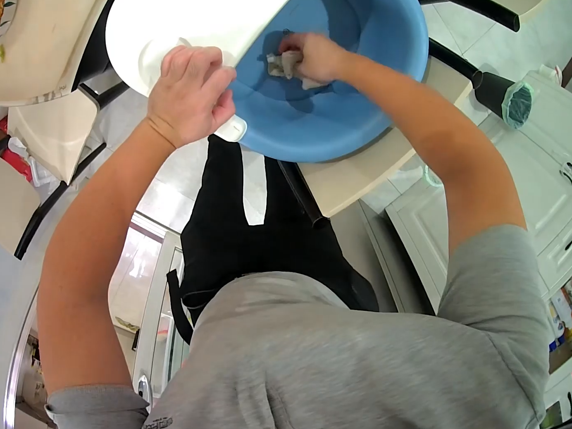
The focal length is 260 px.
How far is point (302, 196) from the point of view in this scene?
0.464m

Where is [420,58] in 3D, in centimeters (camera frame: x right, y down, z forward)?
(20.6, -23.1, 29.0)

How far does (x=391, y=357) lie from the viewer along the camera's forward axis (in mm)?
161

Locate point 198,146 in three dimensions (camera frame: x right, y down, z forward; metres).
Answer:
(-0.403, -0.308, 1.087)

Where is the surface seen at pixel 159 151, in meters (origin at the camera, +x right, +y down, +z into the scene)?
(-0.157, -0.076, 0.279)

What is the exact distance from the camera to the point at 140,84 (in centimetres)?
26.6

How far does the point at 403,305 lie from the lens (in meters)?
0.820

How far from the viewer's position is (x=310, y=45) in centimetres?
31.9

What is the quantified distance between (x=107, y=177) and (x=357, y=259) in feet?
2.989

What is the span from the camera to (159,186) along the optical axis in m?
1.236

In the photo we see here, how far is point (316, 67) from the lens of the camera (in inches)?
13.23

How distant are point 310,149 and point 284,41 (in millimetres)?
199

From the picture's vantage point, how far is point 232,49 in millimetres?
258

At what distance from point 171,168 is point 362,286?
1105 mm

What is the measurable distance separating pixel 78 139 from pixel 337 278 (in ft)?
2.761

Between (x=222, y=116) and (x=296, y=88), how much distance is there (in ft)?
0.716

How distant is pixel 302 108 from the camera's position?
458 millimetres

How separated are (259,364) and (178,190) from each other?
124.0 centimetres
